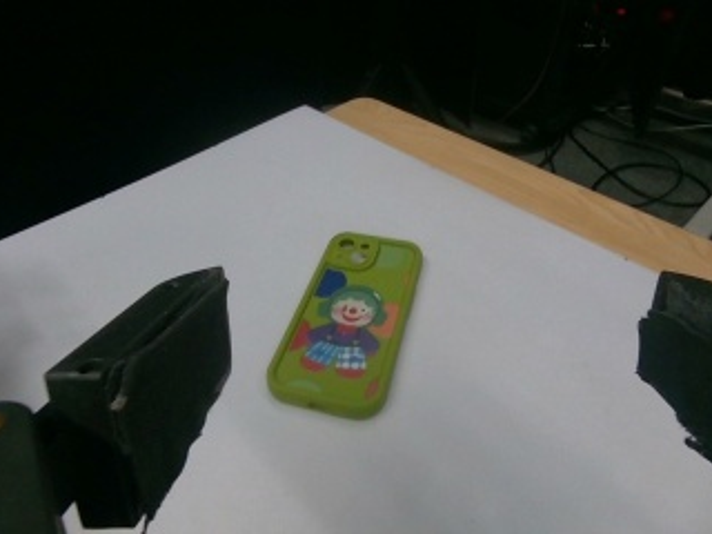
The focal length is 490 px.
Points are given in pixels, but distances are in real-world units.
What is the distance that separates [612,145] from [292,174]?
153.9 centimetres

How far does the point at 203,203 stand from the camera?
0.455m

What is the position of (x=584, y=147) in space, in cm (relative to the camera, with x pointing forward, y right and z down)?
(163.5, 79.8, -41.6)

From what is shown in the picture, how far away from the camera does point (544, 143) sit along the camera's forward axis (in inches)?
65.00

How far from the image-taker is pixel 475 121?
1.752 metres

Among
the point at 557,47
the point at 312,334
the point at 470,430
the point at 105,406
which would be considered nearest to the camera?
the point at 105,406

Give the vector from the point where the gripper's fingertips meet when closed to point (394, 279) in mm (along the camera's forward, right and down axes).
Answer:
(245, 13, 3)

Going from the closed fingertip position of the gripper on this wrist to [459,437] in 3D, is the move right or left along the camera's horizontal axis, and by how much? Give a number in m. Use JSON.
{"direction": "right", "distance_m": 0.044}

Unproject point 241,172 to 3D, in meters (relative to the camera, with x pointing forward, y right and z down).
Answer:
(0.490, -0.113, -0.095)

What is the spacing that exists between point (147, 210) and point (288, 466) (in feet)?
0.937

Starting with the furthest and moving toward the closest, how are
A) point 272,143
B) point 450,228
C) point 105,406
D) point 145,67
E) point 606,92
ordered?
point 606,92 > point 145,67 > point 272,143 > point 450,228 > point 105,406

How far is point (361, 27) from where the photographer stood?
1440mm

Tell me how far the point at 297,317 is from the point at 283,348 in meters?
0.026

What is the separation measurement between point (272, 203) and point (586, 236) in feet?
0.941

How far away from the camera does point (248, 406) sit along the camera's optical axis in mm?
302

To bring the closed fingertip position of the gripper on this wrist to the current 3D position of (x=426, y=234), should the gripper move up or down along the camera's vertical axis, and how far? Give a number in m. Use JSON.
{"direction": "up", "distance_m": 0.034}

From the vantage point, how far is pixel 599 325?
325 mm

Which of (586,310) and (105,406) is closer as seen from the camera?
(105,406)

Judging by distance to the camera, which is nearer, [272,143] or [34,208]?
[272,143]

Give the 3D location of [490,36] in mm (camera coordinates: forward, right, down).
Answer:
(1409, 402, -686)

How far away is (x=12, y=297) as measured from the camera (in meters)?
0.382

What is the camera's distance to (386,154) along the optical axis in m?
0.499

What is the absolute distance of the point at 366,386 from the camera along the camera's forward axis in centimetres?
29.3

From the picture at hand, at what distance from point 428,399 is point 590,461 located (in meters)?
0.096

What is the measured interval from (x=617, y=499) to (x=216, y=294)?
0.255 m

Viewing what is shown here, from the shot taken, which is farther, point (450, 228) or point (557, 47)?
point (557, 47)

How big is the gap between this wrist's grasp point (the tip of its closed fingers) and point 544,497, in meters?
0.198
